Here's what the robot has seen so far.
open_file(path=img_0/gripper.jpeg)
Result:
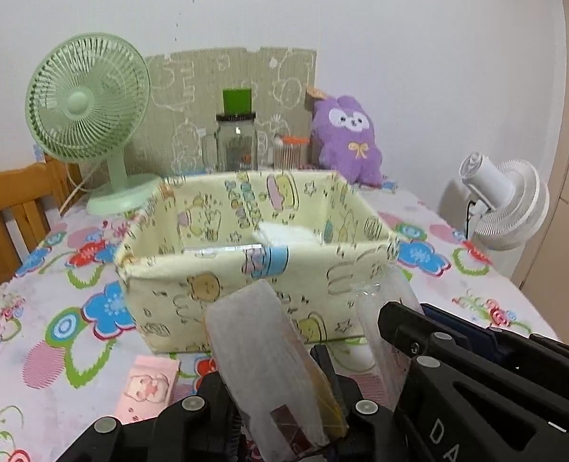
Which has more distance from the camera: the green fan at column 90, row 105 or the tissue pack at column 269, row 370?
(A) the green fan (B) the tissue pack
(A)
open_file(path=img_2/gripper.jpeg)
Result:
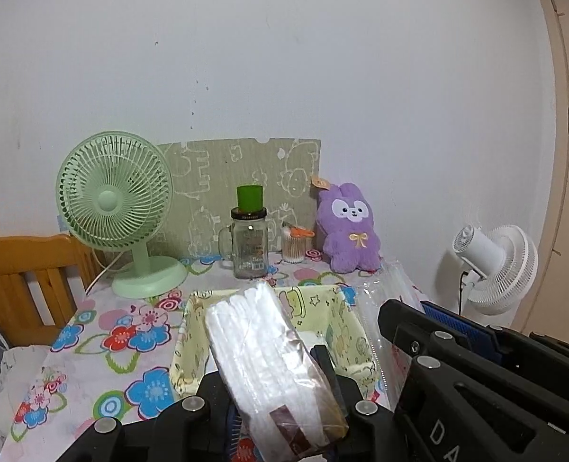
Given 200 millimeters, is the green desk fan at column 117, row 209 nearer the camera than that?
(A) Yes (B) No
(B)
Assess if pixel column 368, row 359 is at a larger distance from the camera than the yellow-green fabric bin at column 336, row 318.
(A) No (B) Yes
(A)
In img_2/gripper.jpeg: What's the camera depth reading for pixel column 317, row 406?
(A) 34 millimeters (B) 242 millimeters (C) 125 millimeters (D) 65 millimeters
(D)
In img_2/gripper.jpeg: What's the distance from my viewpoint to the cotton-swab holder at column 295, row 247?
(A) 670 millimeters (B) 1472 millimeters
(A)
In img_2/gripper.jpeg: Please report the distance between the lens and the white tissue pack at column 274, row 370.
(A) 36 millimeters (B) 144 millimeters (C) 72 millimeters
(C)
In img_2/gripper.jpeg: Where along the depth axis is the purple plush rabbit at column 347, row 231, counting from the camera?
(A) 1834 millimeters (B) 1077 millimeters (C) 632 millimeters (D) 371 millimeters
(C)
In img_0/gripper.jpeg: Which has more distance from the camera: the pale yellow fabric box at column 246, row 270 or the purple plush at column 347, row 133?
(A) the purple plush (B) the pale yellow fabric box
(A)
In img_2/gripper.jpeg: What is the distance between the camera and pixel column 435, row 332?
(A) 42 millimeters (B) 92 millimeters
(B)
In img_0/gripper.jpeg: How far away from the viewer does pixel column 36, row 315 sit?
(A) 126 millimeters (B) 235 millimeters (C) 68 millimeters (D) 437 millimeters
(B)
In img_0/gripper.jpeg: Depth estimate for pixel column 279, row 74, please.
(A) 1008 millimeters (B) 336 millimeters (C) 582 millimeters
(C)
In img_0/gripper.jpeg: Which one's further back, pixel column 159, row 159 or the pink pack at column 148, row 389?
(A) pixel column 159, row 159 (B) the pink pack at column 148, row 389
(A)
